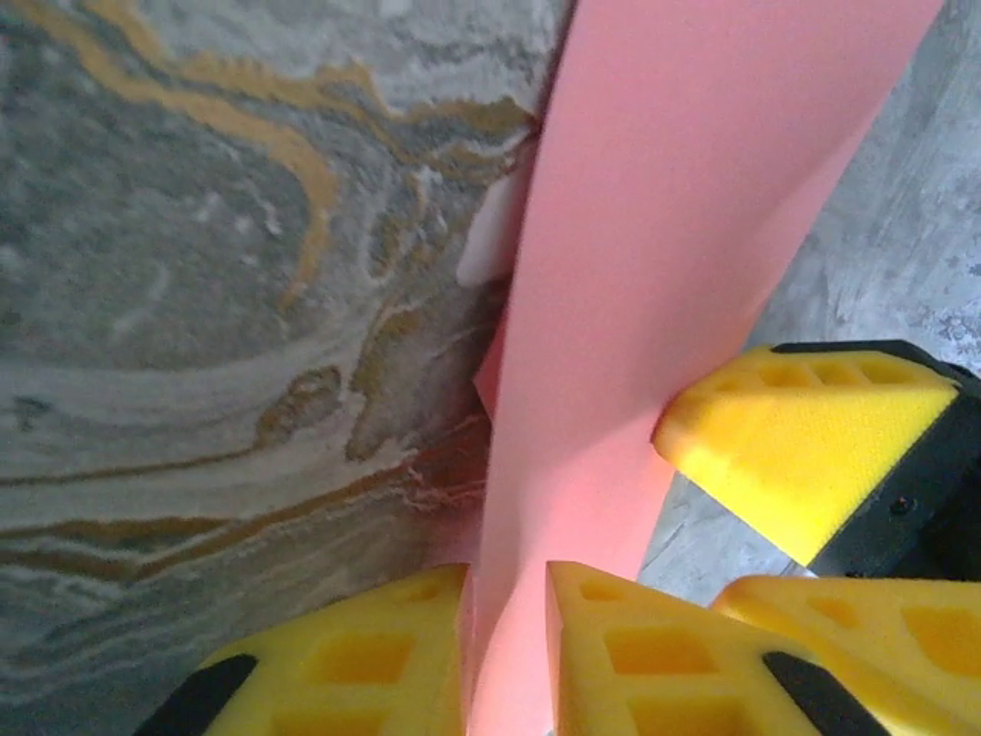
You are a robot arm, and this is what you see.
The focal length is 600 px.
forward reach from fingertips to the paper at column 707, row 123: 3.0 centimetres
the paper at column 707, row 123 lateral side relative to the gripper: right
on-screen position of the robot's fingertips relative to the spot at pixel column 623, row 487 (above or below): below
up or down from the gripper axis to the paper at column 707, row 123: up
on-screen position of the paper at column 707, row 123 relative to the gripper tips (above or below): above
